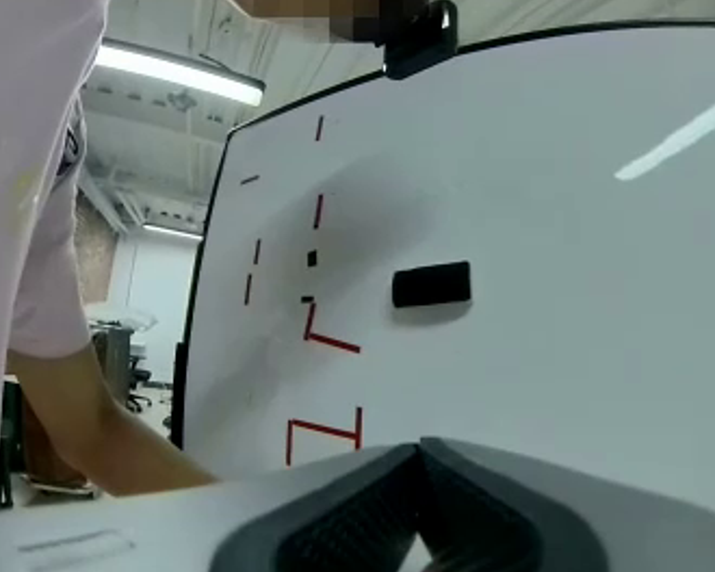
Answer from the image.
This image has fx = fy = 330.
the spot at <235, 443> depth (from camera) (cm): 63
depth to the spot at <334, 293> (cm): 55
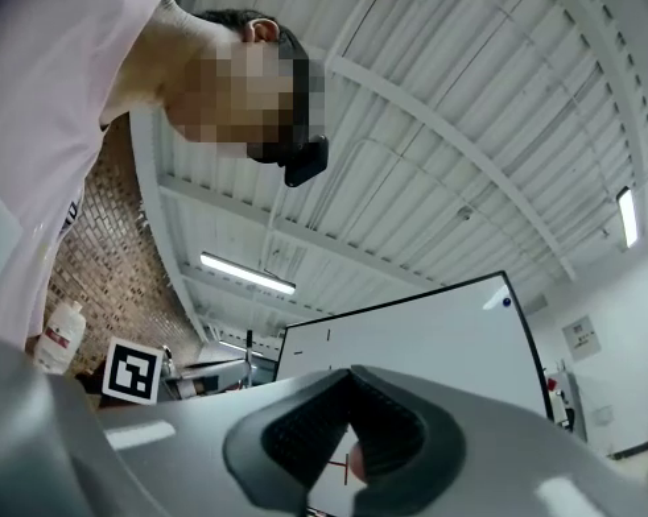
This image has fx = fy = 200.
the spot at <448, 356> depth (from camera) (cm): 57
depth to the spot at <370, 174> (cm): 167
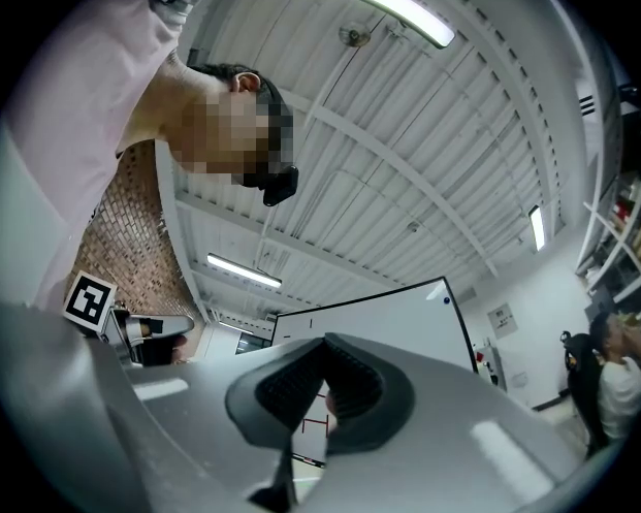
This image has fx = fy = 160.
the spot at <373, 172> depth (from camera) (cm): 149
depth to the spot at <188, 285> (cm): 300
